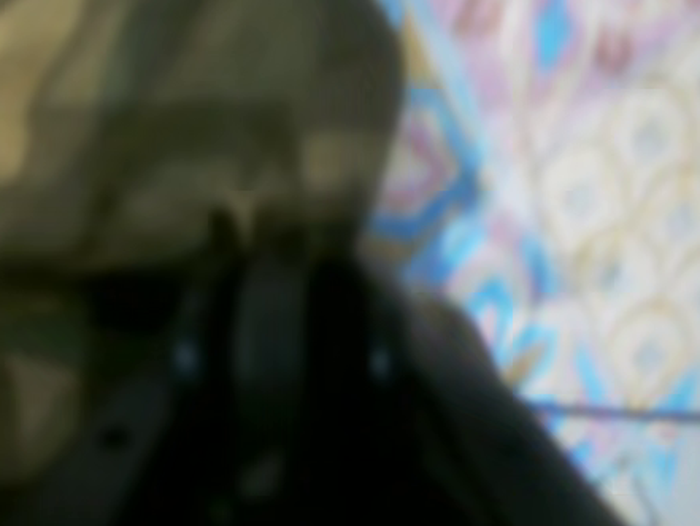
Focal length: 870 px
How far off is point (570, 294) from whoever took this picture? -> About 253 mm
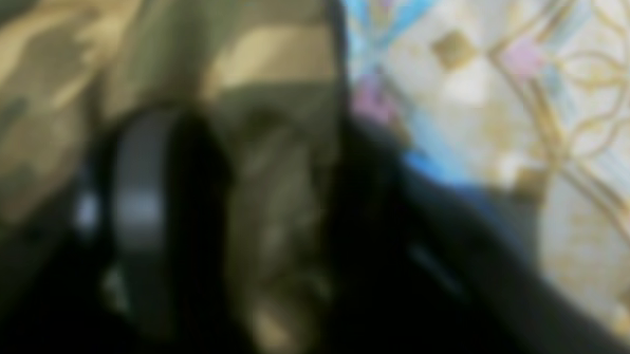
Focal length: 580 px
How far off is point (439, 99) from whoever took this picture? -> About 110 mm
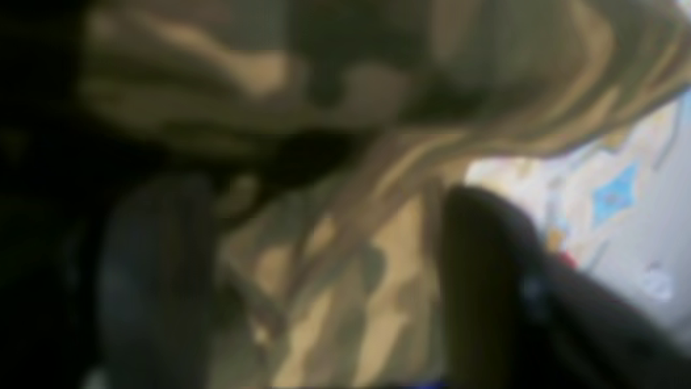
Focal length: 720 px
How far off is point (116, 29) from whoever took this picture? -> About 138 mm
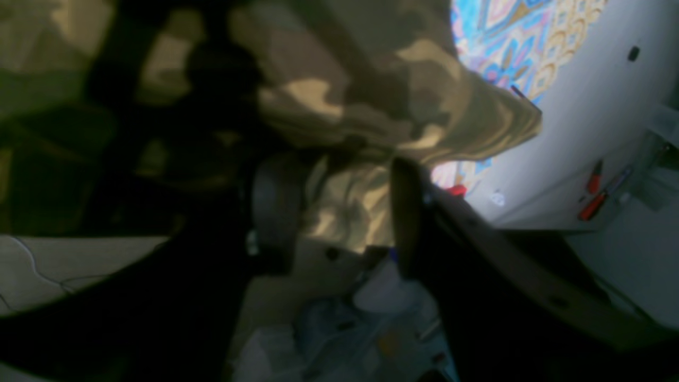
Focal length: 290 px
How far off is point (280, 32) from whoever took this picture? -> About 124 mm
